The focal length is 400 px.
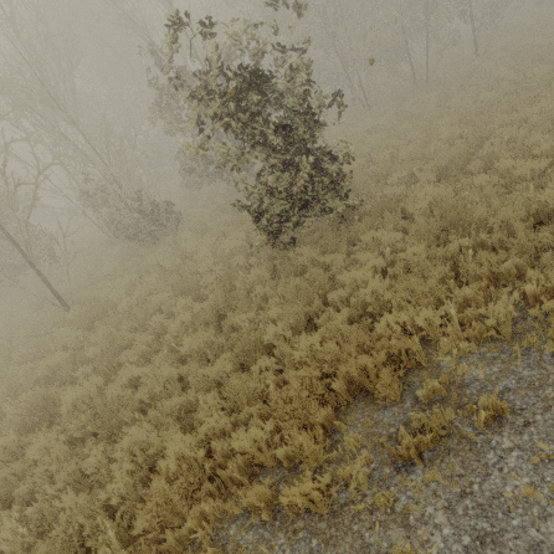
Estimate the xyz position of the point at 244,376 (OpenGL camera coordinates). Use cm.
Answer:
(-46, -147, -576)

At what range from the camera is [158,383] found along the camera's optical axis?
24.1ft

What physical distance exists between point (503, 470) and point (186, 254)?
11.4 meters

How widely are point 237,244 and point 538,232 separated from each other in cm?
747

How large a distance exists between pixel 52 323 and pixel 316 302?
982cm

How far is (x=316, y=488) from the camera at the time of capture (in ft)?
13.0

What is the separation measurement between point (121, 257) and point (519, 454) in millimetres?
15953

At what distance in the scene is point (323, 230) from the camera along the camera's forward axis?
10.3 m

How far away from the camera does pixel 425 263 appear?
6635mm

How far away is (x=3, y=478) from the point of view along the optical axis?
21.3ft

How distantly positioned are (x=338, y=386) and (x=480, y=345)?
1908mm

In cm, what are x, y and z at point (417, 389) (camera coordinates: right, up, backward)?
(175, -140, -466)

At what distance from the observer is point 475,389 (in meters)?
4.26

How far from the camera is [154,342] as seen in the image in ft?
29.8

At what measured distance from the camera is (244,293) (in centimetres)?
908

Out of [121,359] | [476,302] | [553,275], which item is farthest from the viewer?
[121,359]

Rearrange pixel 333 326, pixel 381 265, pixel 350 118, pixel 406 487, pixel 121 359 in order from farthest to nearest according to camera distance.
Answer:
pixel 350 118, pixel 121 359, pixel 381 265, pixel 333 326, pixel 406 487

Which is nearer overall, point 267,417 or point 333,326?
point 267,417

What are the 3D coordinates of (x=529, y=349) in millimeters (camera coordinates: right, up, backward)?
(3023, -867, -4385)

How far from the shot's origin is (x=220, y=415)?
569 cm

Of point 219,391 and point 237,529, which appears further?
point 219,391

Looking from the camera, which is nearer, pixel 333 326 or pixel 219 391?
pixel 333 326

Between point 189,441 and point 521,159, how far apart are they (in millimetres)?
8204
